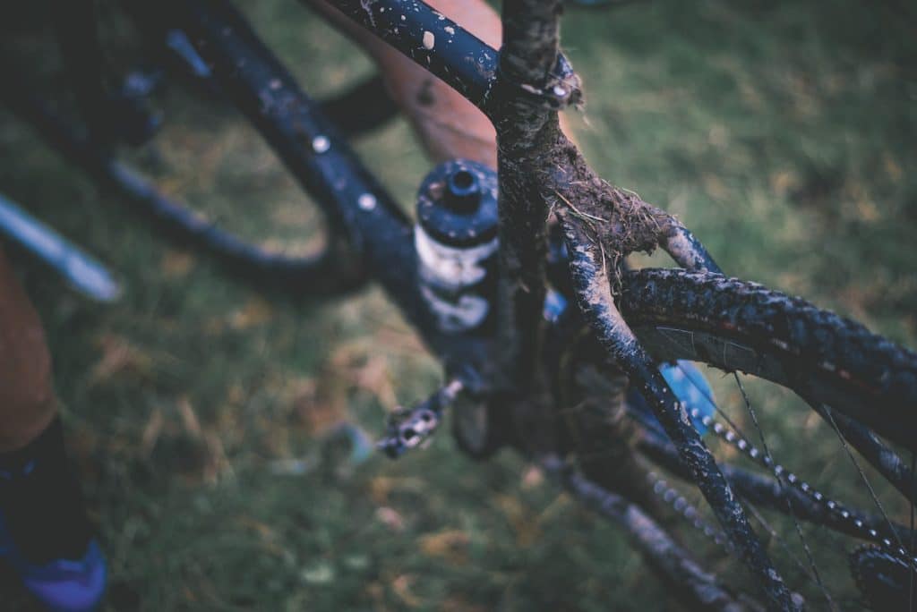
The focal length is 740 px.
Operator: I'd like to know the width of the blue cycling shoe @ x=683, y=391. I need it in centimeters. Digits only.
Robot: 8.5
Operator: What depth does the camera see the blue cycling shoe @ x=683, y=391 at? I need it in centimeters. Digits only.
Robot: 73.5
